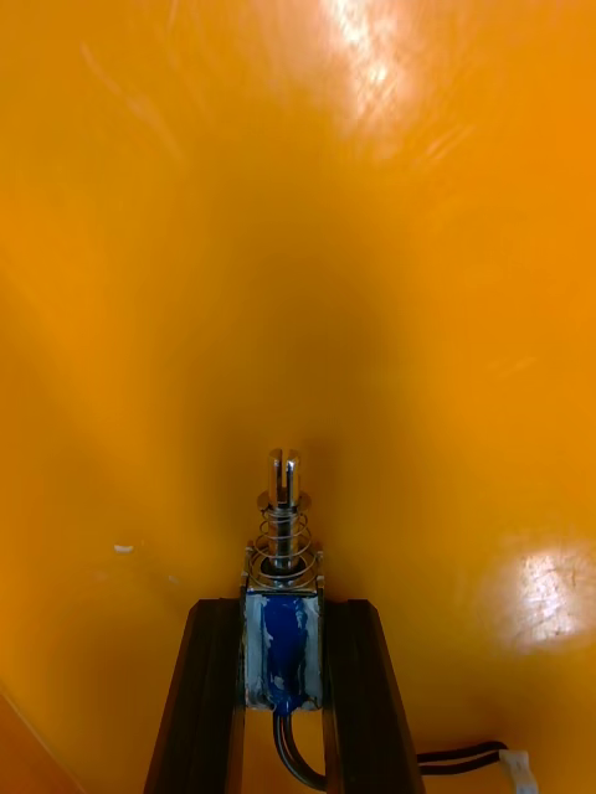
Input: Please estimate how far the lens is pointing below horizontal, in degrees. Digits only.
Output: 70
